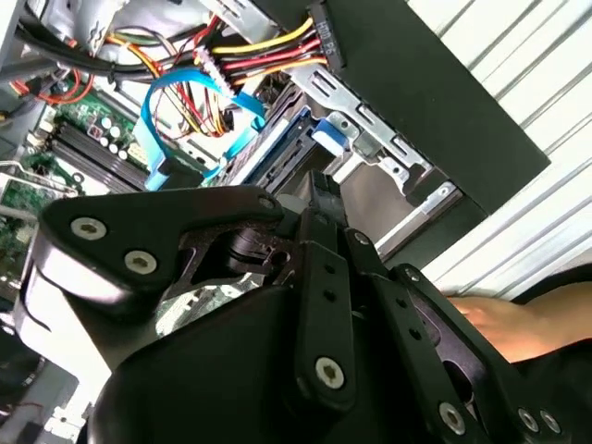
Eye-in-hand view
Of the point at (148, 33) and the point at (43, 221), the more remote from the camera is the point at (148, 33).
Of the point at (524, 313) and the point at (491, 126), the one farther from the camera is the point at (524, 313).
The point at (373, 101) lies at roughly 151 mm from the camera.
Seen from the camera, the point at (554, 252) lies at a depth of 401 mm.
